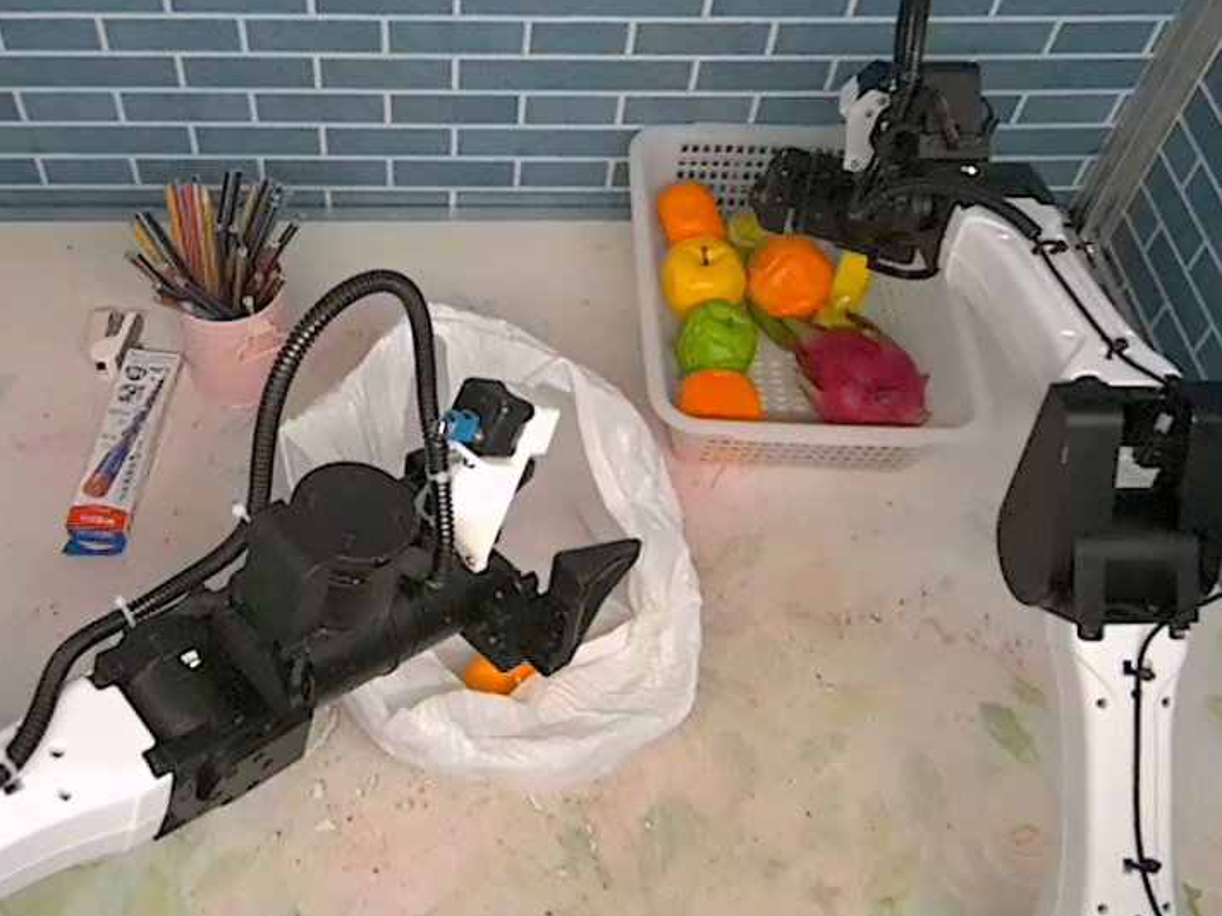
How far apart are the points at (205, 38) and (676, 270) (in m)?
0.463
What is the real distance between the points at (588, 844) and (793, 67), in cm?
68.1
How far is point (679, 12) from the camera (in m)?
1.096
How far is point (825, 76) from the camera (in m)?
1.147
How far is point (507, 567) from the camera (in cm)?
64.1
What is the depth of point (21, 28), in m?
1.105
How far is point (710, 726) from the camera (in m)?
0.913
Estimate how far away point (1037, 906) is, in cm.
70.2
